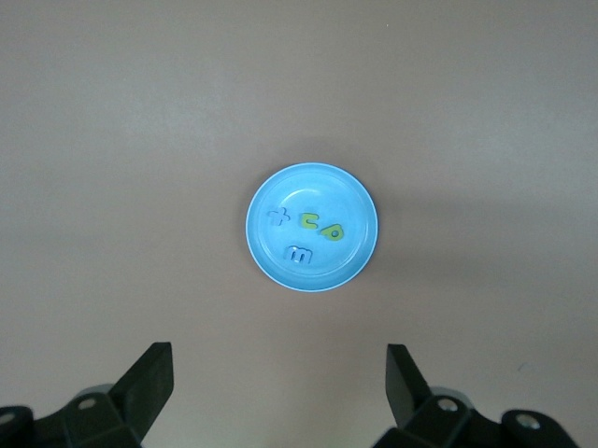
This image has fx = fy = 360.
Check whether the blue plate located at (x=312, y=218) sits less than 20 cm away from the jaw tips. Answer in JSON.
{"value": false}
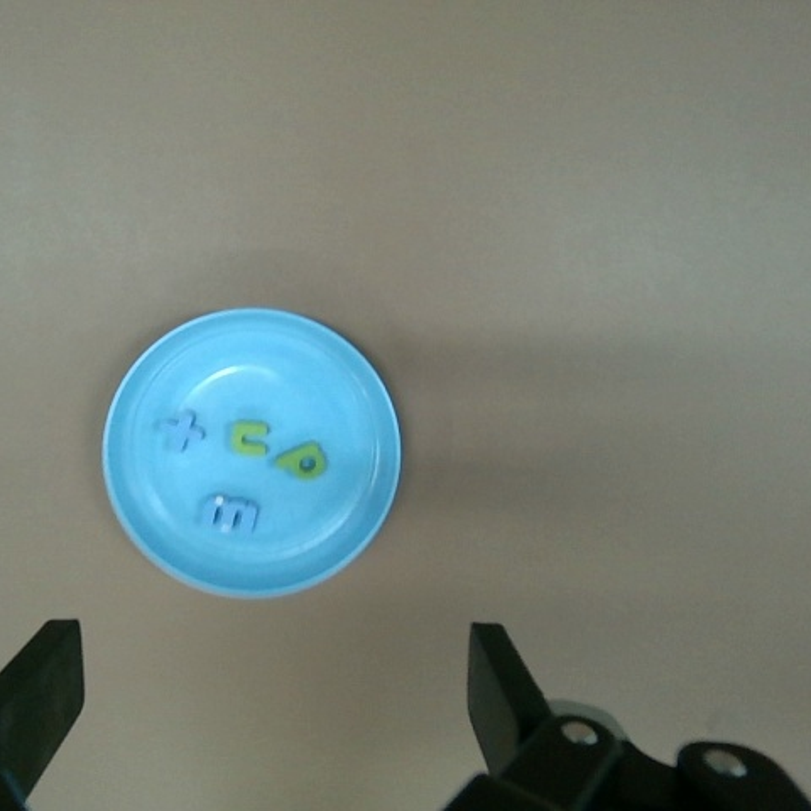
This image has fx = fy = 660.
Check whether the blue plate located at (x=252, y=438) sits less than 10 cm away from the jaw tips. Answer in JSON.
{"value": false}
